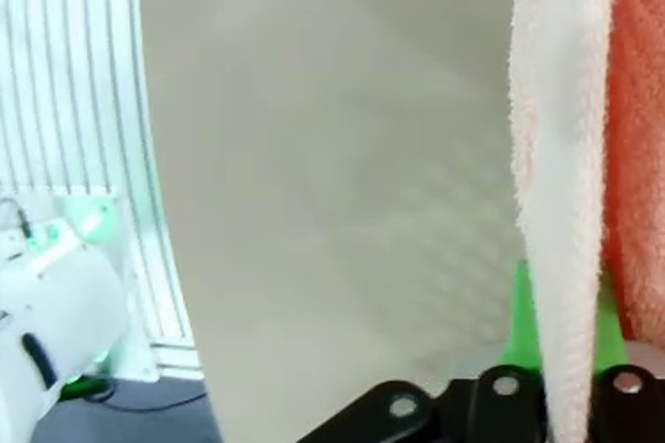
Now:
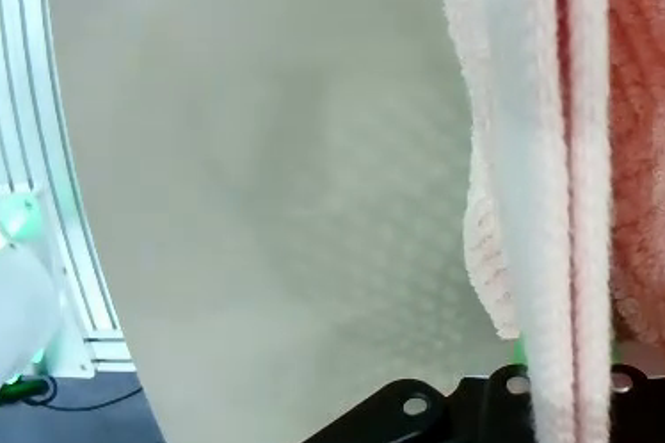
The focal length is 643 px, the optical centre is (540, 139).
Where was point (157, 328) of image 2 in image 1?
[231, 346]
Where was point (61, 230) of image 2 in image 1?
[136, 236]
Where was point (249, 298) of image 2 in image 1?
[330, 325]
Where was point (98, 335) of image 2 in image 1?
[166, 341]
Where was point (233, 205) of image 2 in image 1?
[322, 233]
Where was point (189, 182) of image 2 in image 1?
[277, 206]
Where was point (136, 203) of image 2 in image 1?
[220, 223]
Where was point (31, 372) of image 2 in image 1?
[92, 372]
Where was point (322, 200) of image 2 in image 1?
[414, 234]
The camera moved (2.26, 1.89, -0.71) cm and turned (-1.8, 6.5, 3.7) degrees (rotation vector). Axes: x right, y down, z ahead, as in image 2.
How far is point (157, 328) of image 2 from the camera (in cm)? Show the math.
Same point in image 1: (231, 346)
Lens distortion: too large to triangulate
Depth ≈ 48.0 cm
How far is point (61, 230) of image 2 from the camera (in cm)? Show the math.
Same point in image 1: (136, 236)
Lens distortion: too large to triangulate
Depth ≈ 56.6 cm
